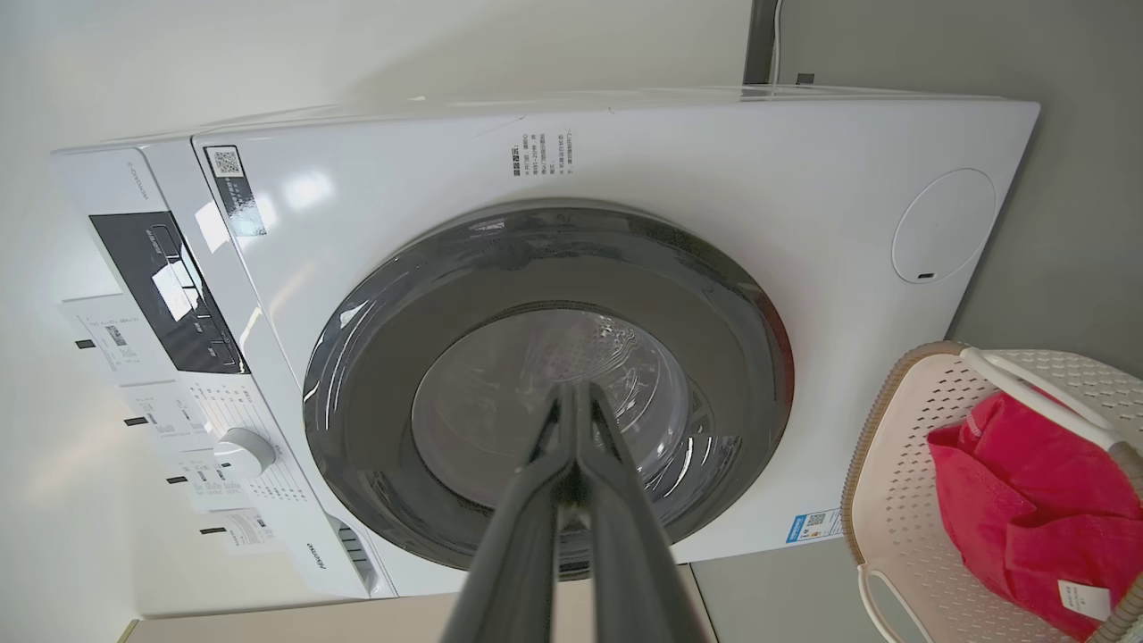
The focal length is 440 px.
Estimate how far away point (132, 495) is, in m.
1.184
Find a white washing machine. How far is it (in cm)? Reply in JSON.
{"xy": [696, 246], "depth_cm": 36.0}
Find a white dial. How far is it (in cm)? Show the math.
Position in the image: (244, 452)
Edges: (224, 435), (263, 471)
Size in the image = sqrt((263 - 224)^2 + (471 - 435)^2) = 53 px
Actual size ≈ 5.6 cm
Distance = focal length * actual size / size in the image = 440 * 5.6 / 53 = 46.5 cm
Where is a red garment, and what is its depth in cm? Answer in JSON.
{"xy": [1041, 512], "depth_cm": 35.5}
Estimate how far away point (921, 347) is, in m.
0.384
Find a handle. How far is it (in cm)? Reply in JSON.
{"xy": [867, 572], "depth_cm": 48.3}
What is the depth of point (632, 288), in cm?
38.1
